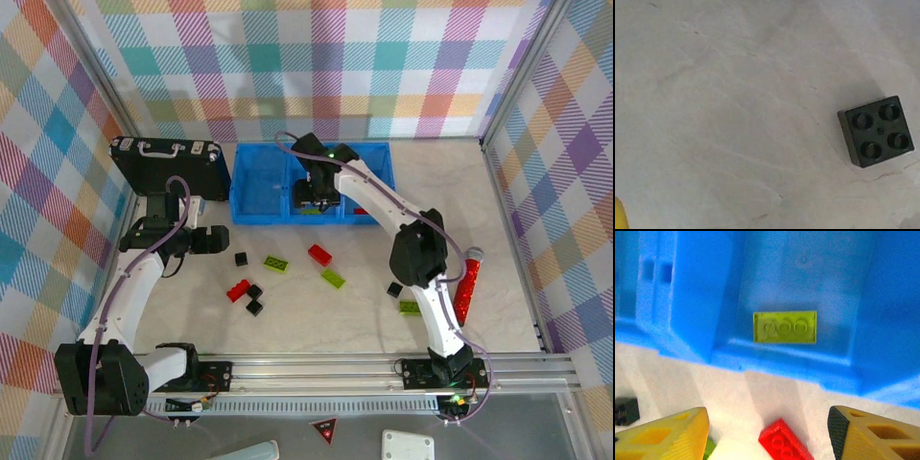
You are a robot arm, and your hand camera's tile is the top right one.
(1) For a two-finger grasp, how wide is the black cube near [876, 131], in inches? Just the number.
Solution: 1.3
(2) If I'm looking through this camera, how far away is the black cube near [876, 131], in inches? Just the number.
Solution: 8.9
